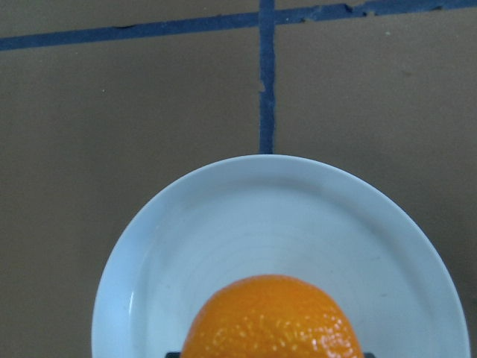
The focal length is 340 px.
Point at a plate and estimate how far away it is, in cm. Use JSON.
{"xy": [249, 215], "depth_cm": 19.7}
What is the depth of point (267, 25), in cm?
21.5
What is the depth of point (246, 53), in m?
0.216
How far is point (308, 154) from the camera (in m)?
0.201
